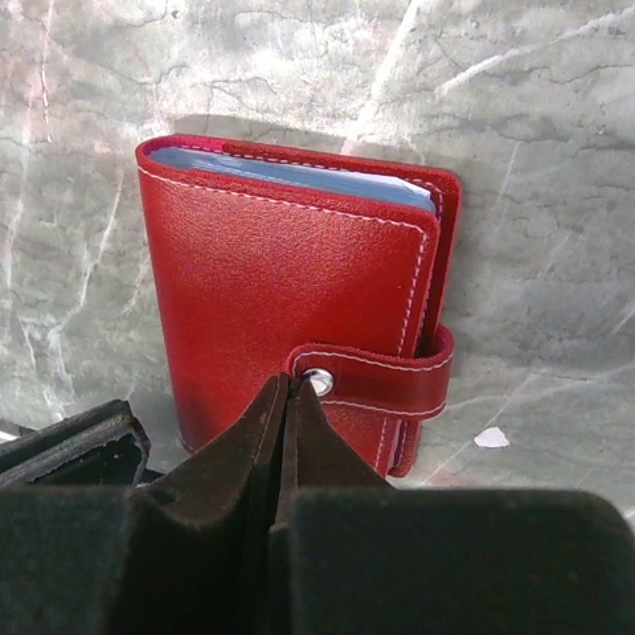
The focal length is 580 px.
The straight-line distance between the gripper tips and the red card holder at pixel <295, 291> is 2.6 centimeters.
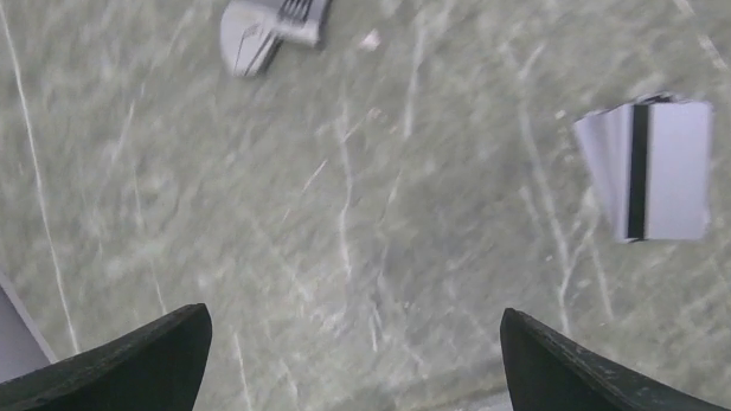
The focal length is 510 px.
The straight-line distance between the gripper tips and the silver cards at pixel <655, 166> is 26.5 centimeters.
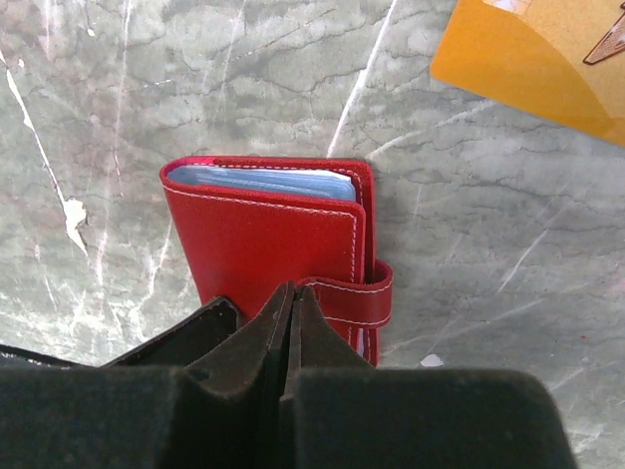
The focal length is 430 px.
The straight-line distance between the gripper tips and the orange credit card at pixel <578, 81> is 10.3 centimeters.
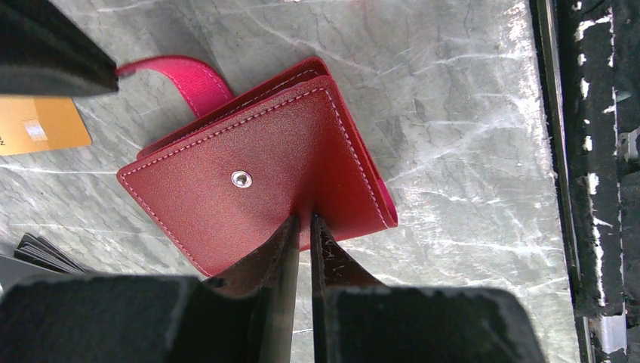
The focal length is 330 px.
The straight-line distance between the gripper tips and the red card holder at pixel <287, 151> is 3.8 centimeters.
